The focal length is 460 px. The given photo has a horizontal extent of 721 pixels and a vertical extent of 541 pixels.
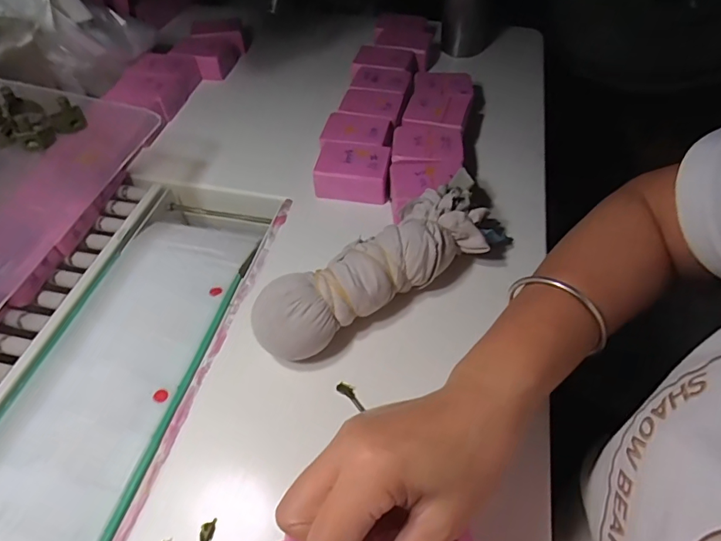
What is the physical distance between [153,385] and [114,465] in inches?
2.25

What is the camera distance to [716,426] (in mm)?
196

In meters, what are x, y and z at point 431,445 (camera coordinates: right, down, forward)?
(0.033, 0.080, 0.213)

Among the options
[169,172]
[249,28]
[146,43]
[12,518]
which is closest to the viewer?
[12,518]

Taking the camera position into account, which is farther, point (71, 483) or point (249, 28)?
point (249, 28)

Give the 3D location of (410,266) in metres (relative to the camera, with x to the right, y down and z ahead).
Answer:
(0.039, -0.003, 0.366)

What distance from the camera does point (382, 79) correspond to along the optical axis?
564 mm

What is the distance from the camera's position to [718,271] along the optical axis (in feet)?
0.910

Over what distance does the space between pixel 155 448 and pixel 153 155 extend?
1.148 feet

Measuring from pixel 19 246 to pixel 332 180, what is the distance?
290mm

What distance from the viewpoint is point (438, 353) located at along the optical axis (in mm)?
403

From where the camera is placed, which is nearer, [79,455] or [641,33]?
[79,455]

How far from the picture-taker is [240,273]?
0.415 metres

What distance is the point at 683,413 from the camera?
0.703 feet

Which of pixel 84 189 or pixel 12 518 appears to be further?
pixel 84 189

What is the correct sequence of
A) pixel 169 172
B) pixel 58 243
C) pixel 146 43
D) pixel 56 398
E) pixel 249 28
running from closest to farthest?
1. pixel 56 398
2. pixel 58 243
3. pixel 169 172
4. pixel 146 43
5. pixel 249 28

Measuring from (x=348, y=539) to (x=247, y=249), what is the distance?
294 millimetres

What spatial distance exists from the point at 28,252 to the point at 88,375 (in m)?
0.149

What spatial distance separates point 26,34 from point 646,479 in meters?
0.631

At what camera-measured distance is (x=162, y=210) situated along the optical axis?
0.489m

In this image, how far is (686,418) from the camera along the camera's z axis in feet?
0.694

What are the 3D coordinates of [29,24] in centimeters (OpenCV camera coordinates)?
(-34.1, -25.3, 47.7)

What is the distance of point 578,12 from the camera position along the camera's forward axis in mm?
800
